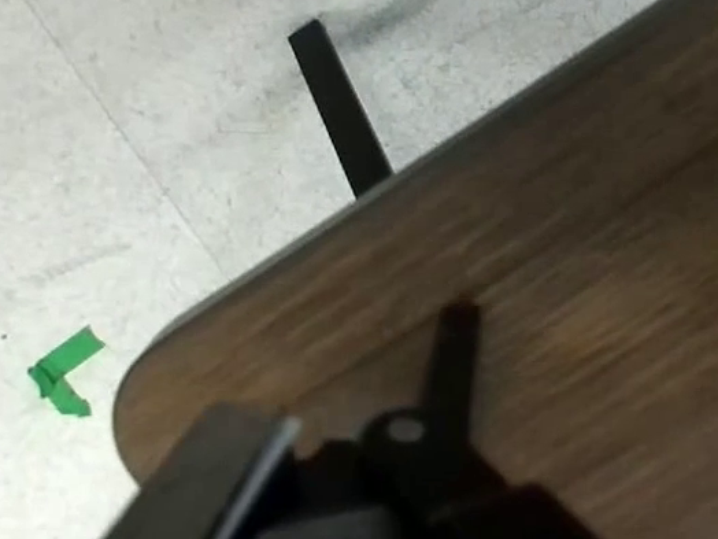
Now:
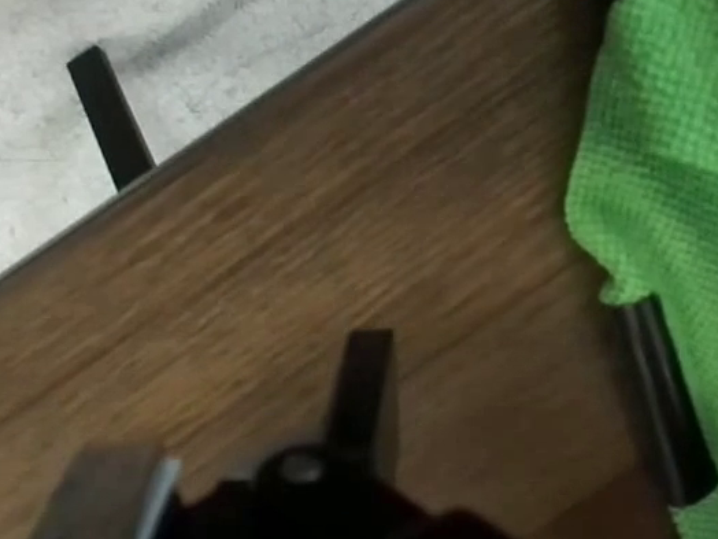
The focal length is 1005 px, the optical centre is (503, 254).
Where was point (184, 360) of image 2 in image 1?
[609, 279]
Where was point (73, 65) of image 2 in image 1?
[294, 38]
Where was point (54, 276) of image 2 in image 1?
[474, 173]
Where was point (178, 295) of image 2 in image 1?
[610, 202]
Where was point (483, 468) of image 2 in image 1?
out of view
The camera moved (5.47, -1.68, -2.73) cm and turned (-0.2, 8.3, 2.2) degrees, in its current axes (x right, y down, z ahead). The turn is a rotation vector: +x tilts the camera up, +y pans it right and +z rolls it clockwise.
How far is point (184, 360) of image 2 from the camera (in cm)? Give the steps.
Same point in image 1: (609, 279)
Lens distortion: small
With the camera's turn undone = (609, 279) rotated by (0.2, -8.3, -2.2) degrees = (464, 274)
Shift in x = 464 - 184 = 280 px
Pixels from centre = 464 - 503 = -39 px
Depth = (focal length * move right - pixels from centre * move ahead) / shift = (1005 * 5.47 - (-39) * (-2.73)) / 280 = (5497.35 - 106.47) / 280 = 5390.88 / 280 = 19.3 cm
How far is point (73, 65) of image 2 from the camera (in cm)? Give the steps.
Same point in image 1: (294, 38)
Lens distortion: small
With the camera's turn undone = (294, 38) rotated by (0.2, -8.3, -2.2) degrees = (127, 36)
Shift in x = 127 - 73 = 54 px
Pixels from centre = 127 - 503 = -376 px
Depth = (focal length * move right - pixels from centre * move ahead) / shift = (1005 * 5.47 - (-376) * (-2.73)) / 54 = (5497.35 - 1026.48) / 54 = 4470.87 / 54 = 82.8 cm
